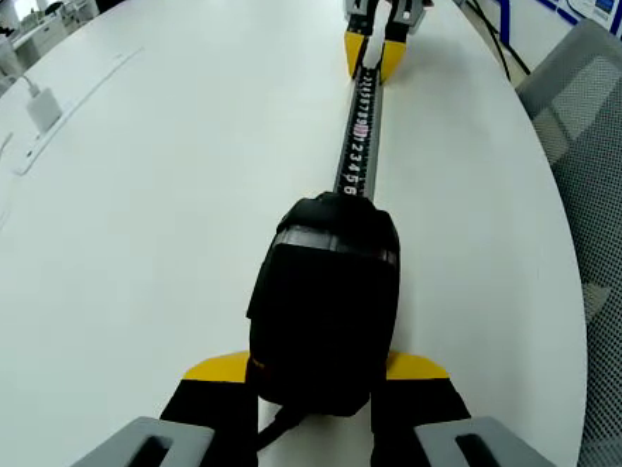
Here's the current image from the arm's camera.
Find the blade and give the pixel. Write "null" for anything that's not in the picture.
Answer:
(363, 134)
